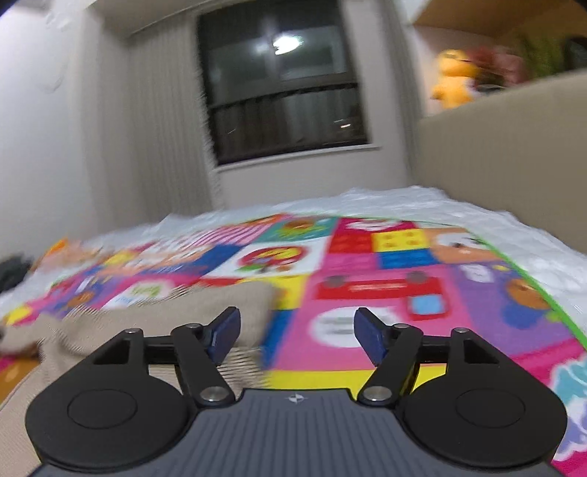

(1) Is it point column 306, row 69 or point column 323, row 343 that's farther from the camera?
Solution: point column 306, row 69
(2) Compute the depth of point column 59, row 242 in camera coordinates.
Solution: 87.4 cm
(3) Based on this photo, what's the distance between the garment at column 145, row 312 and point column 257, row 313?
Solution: 13.9 cm
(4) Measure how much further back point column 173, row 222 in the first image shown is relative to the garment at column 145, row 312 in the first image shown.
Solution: 92.0 cm
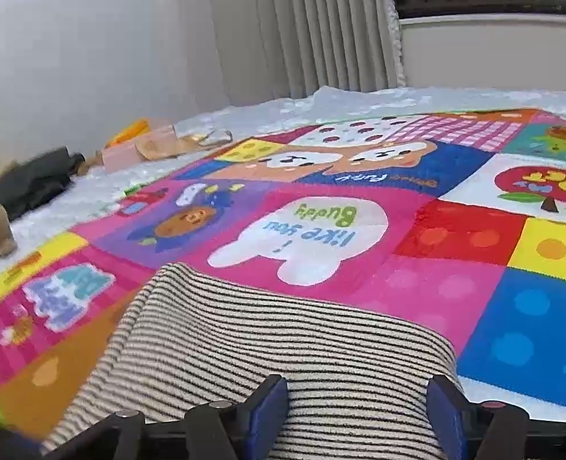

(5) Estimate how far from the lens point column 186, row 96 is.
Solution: 179.7 cm
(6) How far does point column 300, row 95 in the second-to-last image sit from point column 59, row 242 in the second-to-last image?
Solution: 199.3 cm
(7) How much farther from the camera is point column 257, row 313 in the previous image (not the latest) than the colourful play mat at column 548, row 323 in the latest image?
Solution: 6.5 cm
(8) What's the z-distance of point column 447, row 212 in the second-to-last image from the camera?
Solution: 66.5 cm
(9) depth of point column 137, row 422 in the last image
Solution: 8.2 cm
